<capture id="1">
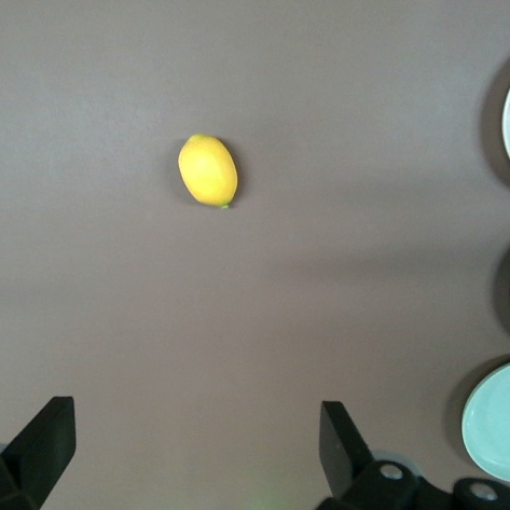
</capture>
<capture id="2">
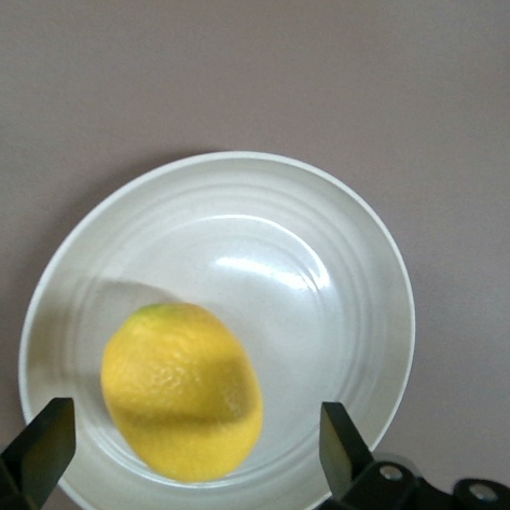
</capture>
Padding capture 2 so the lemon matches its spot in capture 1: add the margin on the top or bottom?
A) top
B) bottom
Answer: B
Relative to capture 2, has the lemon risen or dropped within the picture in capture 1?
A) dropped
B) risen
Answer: B
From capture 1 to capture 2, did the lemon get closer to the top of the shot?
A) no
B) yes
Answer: A
